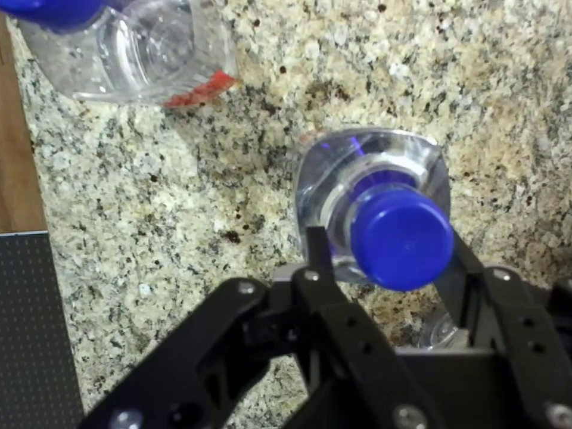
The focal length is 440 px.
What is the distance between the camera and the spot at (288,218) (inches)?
about 12.3 in
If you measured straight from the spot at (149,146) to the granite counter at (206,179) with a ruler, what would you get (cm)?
about 4.4 cm
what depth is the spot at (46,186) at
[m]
about 0.311 m
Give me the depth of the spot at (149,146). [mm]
about 303 mm
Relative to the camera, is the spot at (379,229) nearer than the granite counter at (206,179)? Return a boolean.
true
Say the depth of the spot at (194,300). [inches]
about 12.8 in
